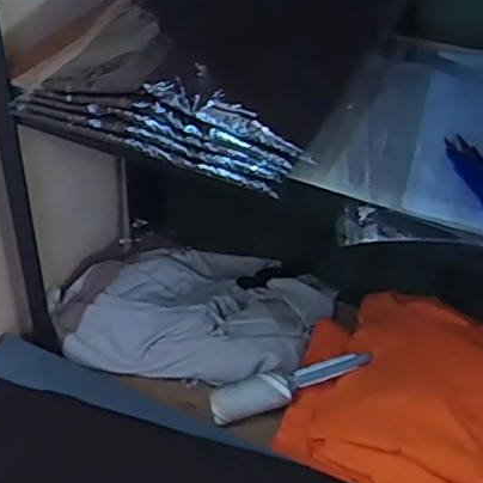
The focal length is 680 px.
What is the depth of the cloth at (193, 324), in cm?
104.5
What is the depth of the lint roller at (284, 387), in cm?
90.7
